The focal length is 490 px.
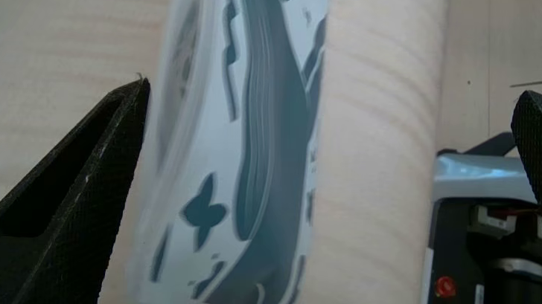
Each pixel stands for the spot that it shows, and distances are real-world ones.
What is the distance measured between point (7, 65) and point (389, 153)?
156 millimetres

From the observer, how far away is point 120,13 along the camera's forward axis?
21.1cm

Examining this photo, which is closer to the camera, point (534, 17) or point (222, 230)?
point (222, 230)

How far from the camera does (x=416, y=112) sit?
0.665 feet

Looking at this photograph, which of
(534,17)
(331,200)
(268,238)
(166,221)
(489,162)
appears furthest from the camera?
(534,17)

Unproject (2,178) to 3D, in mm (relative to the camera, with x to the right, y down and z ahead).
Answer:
(-93, 9, 176)

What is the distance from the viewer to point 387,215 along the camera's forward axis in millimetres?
180

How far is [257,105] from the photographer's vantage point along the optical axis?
11.1cm

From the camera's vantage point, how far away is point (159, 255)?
3.25 inches

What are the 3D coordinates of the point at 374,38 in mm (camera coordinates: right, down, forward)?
(47, -51, 214)

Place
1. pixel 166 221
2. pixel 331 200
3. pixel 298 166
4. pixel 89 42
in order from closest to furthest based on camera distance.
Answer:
pixel 166 221
pixel 298 166
pixel 331 200
pixel 89 42

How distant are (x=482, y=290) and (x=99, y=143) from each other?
708 millimetres

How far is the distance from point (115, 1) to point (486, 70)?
112.6 cm

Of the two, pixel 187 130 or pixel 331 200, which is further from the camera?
pixel 331 200

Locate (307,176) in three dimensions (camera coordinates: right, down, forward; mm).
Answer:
(12, 8, 157)

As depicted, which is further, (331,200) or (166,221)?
(331,200)

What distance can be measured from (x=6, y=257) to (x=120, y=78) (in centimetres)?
13.1

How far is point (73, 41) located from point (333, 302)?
14.5cm

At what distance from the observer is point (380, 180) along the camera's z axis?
18.5 cm

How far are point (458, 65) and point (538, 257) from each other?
0.543 metres

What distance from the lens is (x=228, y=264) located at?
10.3 centimetres

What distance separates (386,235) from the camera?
177 millimetres

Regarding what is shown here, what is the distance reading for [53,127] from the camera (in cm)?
18.6
